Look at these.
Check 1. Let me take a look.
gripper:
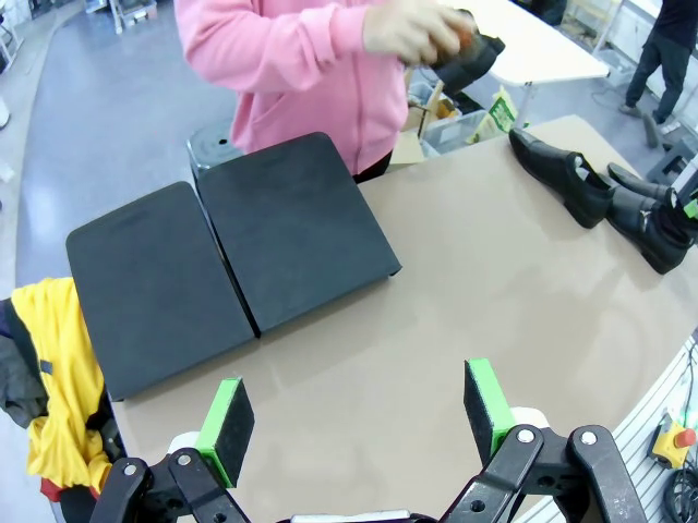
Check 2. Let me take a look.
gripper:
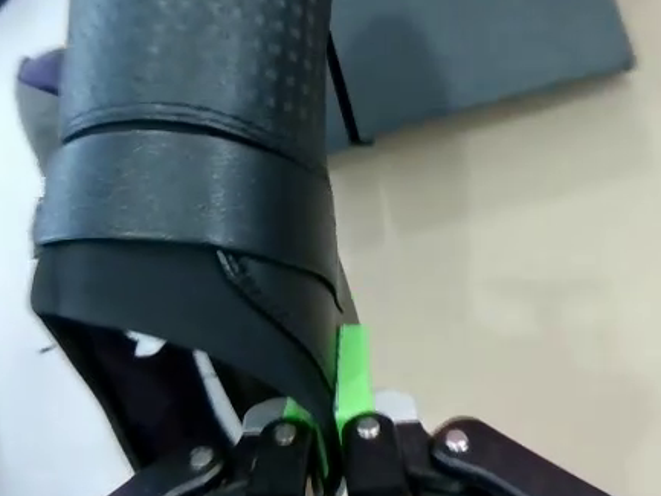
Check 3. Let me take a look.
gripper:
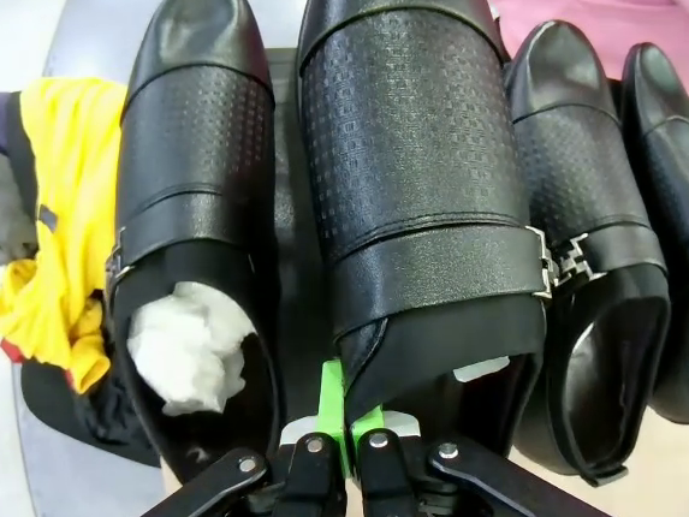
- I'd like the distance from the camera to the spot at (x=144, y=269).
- 159 mm
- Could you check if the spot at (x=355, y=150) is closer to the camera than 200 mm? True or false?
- True
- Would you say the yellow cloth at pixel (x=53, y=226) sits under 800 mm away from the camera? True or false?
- True
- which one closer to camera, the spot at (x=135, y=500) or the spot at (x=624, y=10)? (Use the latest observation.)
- The spot at (x=624, y=10)
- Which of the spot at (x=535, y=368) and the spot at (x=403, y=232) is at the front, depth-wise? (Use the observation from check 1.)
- The spot at (x=535, y=368)
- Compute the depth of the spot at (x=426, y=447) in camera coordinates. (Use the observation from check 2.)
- 103 mm
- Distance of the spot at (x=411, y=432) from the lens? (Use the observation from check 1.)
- 494 mm
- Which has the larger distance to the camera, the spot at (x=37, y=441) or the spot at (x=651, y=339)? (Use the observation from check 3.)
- The spot at (x=37, y=441)
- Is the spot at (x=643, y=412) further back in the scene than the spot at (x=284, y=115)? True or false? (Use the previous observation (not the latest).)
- True
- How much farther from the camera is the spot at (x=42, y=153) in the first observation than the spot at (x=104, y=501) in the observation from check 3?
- 990 mm
